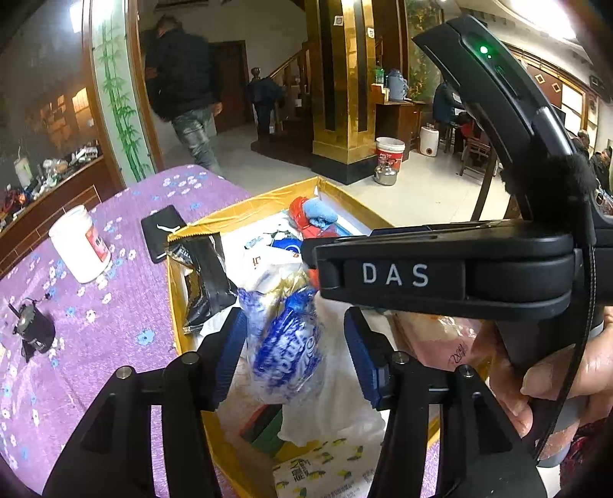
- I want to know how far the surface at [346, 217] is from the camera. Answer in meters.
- Its depth is about 0.29 meters.
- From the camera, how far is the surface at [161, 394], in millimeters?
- Maybe 62 millimeters.
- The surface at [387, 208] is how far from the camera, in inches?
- Roughly 67 inches from the viewpoint.
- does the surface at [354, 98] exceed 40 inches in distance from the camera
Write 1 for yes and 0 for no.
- 1
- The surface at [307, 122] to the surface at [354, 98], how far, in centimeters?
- Somewhere around 105 centimeters.
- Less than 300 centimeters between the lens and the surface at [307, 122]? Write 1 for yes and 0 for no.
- 1
